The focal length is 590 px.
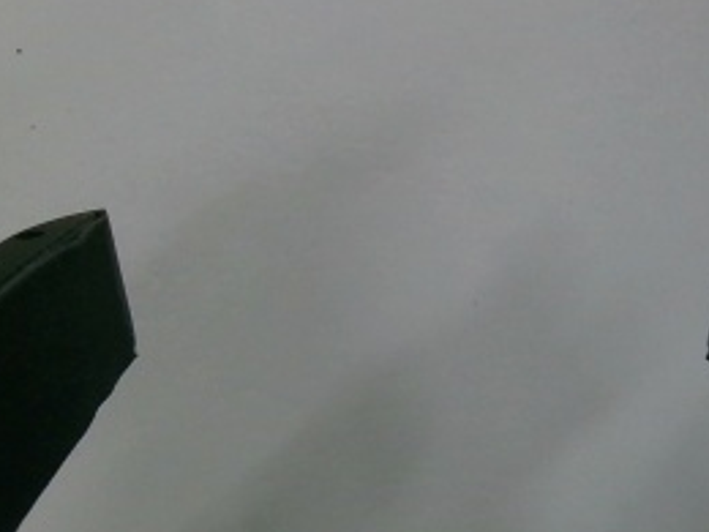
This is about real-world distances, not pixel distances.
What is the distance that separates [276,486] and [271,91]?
0.128 m

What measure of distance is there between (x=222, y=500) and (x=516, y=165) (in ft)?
0.429

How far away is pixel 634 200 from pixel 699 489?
0.278 feet

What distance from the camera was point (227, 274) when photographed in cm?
18.0

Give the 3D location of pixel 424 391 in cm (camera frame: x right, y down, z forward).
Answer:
(1.9, 3.4, 16.0)

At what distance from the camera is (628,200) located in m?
0.178

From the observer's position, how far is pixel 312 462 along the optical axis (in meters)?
0.155

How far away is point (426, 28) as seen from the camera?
212 mm

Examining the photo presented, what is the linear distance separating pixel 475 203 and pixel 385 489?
0.290ft

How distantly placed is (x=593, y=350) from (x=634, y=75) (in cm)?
9.9

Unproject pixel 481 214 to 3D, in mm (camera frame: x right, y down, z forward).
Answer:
(39, -16, 180)

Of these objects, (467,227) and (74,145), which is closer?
(467,227)

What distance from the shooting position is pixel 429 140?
192 mm

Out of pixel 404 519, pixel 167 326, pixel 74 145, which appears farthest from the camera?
pixel 74 145

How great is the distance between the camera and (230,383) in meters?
0.166

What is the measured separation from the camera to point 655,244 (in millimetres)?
172

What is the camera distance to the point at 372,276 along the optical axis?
17.5cm

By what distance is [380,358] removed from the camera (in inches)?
6.50

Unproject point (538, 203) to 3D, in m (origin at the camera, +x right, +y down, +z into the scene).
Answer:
(0.057, -0.019, 0.180)

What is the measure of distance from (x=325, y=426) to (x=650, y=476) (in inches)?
3.37

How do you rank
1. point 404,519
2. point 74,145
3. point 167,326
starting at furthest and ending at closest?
point 74,145
point 167,326
point 404,519

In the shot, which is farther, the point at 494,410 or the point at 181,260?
the point at 181,260
